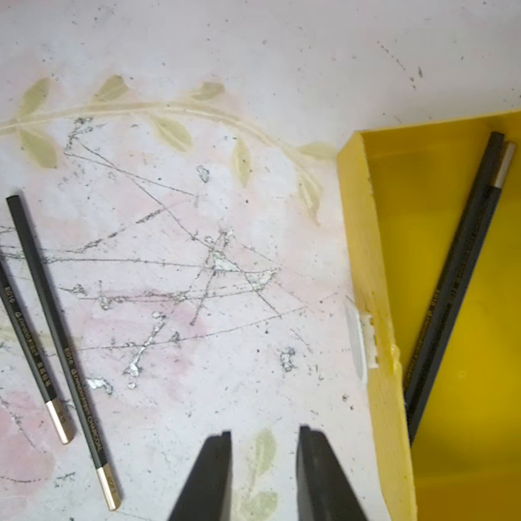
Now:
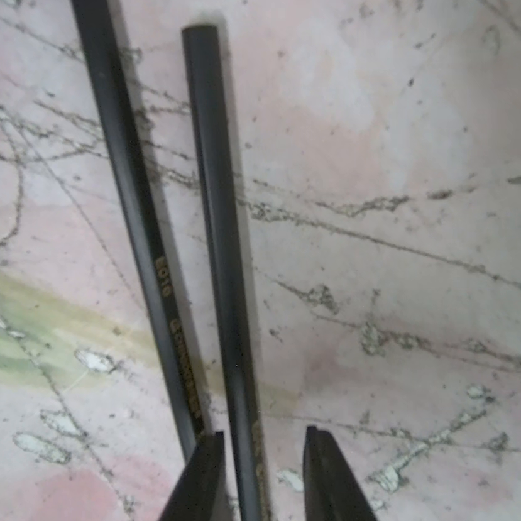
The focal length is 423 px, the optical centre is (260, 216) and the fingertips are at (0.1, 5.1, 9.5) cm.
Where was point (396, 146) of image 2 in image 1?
[90, 221]
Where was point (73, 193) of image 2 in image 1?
out of view
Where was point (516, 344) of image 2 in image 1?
[165, 288]
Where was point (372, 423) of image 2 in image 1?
[117, 343]
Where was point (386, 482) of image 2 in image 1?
[133, 372]
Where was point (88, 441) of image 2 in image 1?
out of view
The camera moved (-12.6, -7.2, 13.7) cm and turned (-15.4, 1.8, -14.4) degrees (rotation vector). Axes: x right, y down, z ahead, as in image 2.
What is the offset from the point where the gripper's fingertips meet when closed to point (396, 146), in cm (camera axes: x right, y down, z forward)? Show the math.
In image 1: (90, 221)
Lens distortion: small
Without the rotation = (90, 221) rotated by (15.4, -1.8, 14.4) degrees = (85, 57)
Shift in x = 85 - 396 = -311 px
Pixels from centre = 85 - 260 = -175 px
Depth = (focal length * move right - pixels from centre * move ahead) / shift = (423 * (-12.6) - (-175) * 13.7) / (-311) = (-5329.8 - (-2397.5)) / (-311) = -2932.3 / (-311) = 9.4 cm
Right of the camera = (x - centre x) * depth / focal length = (396 - 260) * 9.4 / 423 = 3.0 cm
Down from the camera = (y - centre y) * depth / focal length = (146 - 216) * 9.4 / 423 = -1.6 cm
From the fingertips = (right, down, depth) - fingertips = (3.0, -1.6, 9.4) - (0.1, 5.1, 9.5) = (2.9, -6.7, -0.1) cm
Would the fingertips close on that exact spot? no
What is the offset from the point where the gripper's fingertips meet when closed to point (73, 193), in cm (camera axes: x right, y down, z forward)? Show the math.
In image 1: out of view, so can't triangulate
Depth by eye ~ 9.8 cm
Right of the camera = (x - centre x) * depth / focal length = (73 - 260) * 9.8 / 423 = -4.3 cm
Down from the camera = (y - centre y) * depth / focal length = (193 - 216) * 9.8 / 423 = -0.5 cm
From the fingertips = (right, down, depth) - fingertips = (-4.3, -0.5, 9.8) - (0.1, 5.1, 9.5) = (-4.4, -5.6, 0.3) cm
Would the fingertips close on that exact spot? no
